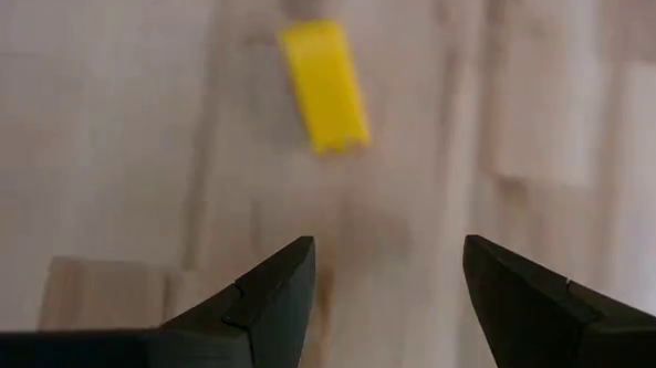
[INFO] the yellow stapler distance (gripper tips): 5.3 cm
